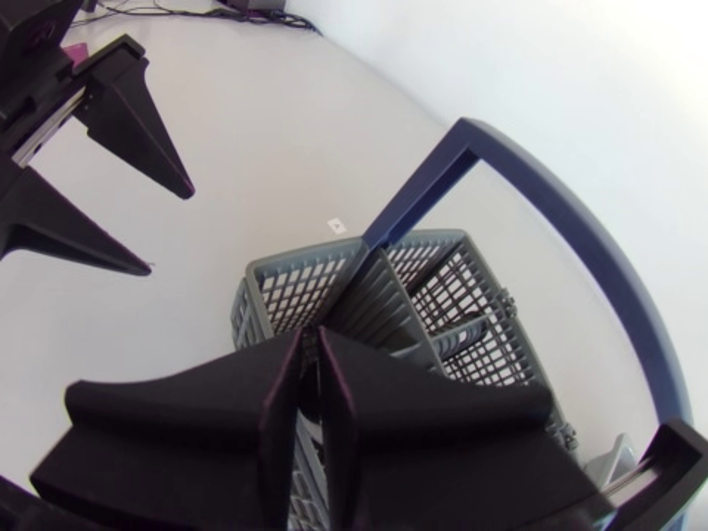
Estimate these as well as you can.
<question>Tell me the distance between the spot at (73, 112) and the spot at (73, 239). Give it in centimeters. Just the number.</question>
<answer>8.2</answer>
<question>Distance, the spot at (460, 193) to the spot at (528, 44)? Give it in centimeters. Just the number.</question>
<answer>30.2</answer>
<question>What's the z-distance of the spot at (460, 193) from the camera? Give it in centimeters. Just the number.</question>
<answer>47.7</answer>
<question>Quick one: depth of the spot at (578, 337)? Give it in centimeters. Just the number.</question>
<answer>40.9</answer>
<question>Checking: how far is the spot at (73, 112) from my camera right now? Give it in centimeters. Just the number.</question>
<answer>11.5</answer>
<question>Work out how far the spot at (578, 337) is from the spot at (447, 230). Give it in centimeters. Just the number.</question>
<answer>36.3</answer>
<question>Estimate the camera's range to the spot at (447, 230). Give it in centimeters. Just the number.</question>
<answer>21.3</answer>
